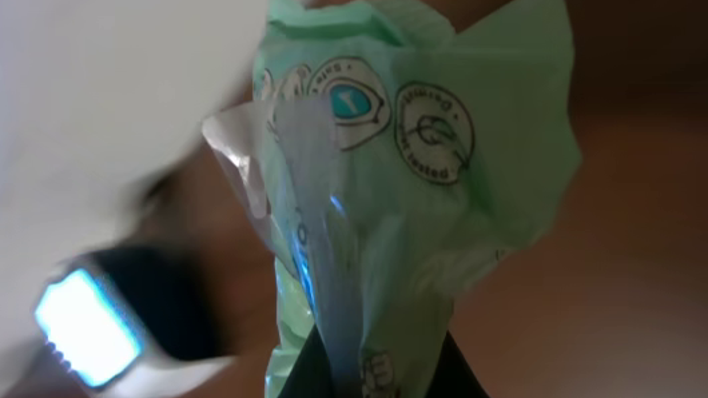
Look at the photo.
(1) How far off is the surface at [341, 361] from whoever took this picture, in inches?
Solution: Its depth is about 2.6 inches.
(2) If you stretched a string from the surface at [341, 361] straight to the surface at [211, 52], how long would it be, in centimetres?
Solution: 24.1 centimetres or so.
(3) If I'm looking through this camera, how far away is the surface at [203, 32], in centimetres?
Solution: It's about 24.5 centimetres away.
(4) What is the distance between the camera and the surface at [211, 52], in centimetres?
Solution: Roughly 26.2 centimetres from the viewpoint.
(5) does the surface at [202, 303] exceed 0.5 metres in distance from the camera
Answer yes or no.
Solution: no
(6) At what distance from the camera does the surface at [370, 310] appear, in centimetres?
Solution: 6.4 centimetres, roughly.
